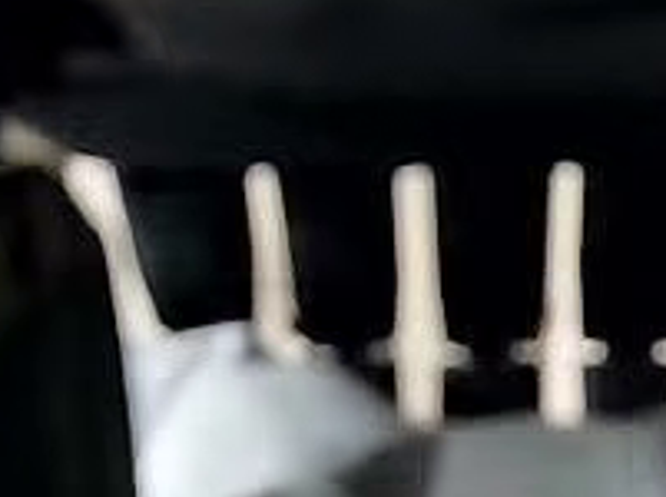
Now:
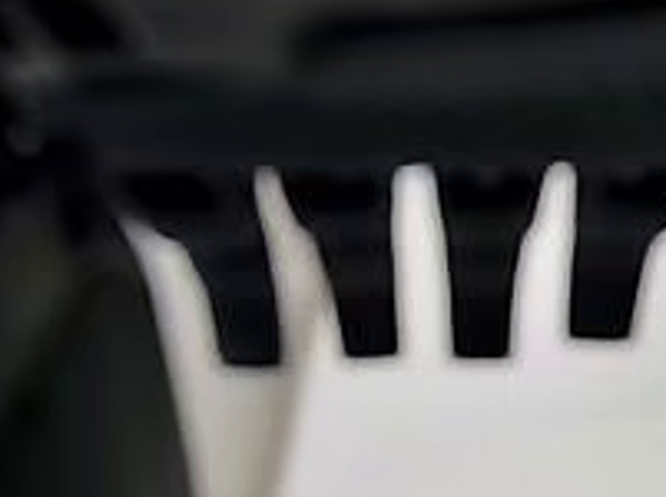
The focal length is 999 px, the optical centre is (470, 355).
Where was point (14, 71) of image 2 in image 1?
on the gripper
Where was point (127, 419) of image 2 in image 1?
on the gripper
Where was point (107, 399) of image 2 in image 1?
on the gripper
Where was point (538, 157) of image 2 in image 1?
on the gripper
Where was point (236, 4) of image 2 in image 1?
on the gripper
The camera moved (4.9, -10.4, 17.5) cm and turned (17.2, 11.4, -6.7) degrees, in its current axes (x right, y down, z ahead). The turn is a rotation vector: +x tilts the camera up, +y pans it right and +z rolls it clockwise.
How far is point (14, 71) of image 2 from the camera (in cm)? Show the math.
In image 1: it moves with the camera, so can't triangulate
Estimated depth ~ 6.2 cm
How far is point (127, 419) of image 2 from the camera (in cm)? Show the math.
In image 1: it moves with the camera, so can't triangulate
Estimated depth ~ 8.4 cm
